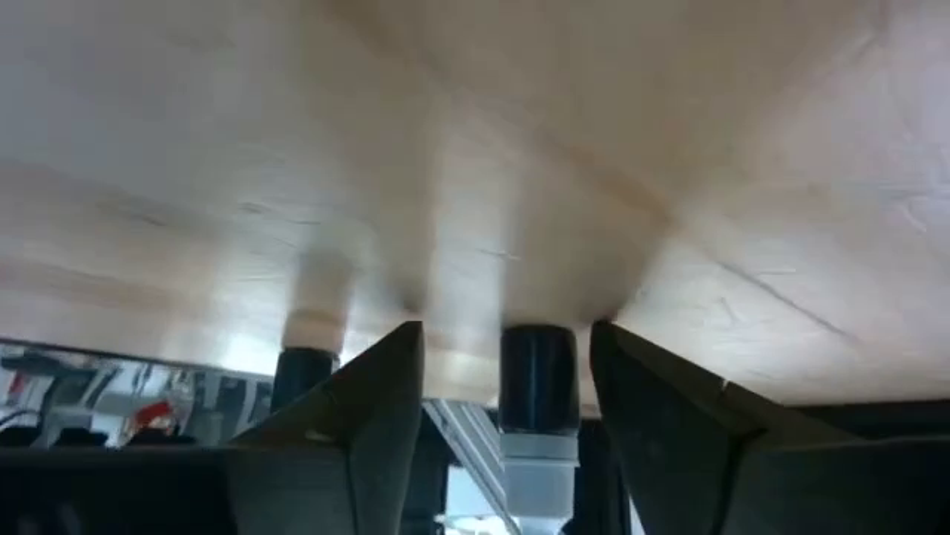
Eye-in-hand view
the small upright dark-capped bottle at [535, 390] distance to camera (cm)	10.8
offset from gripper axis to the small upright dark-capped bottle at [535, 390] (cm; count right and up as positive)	[0.3, -0.8]
